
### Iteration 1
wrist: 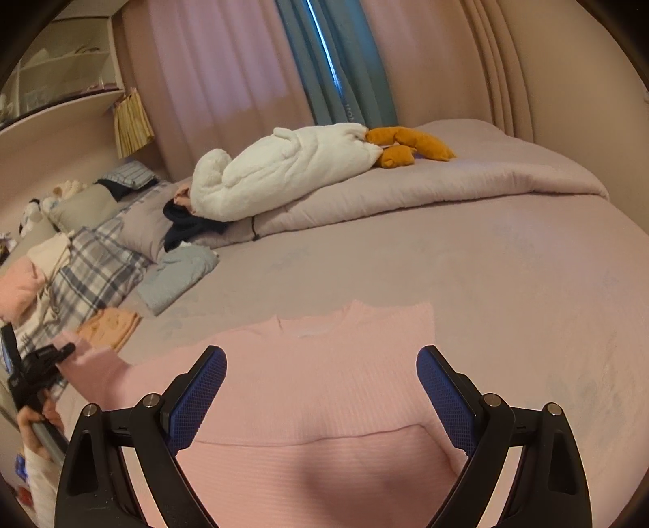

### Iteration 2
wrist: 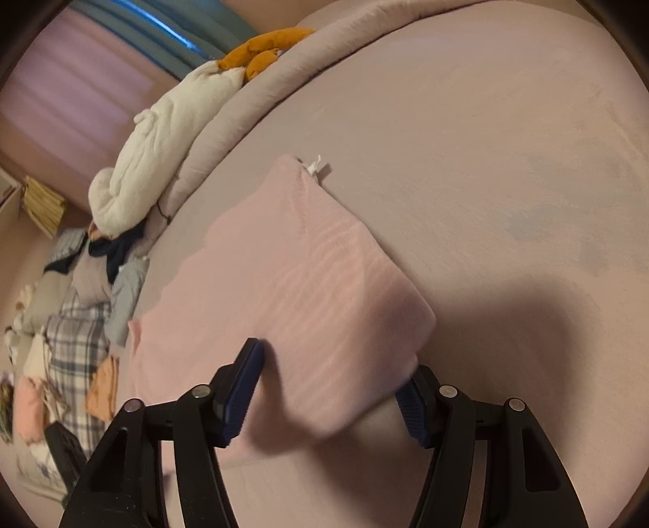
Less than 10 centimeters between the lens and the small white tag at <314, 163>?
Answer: no
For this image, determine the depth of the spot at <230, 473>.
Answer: around 12.5 centimeters
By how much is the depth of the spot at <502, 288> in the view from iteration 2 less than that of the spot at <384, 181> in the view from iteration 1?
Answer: 44.7 centimeters
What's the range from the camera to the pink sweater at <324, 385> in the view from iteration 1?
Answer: around 25.7 centimeters
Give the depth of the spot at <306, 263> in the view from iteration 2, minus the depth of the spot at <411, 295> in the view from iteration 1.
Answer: -18.9 centimeters
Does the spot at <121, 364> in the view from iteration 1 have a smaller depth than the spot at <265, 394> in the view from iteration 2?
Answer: no
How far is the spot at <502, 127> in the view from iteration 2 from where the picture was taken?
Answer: around 11.1 centimeters
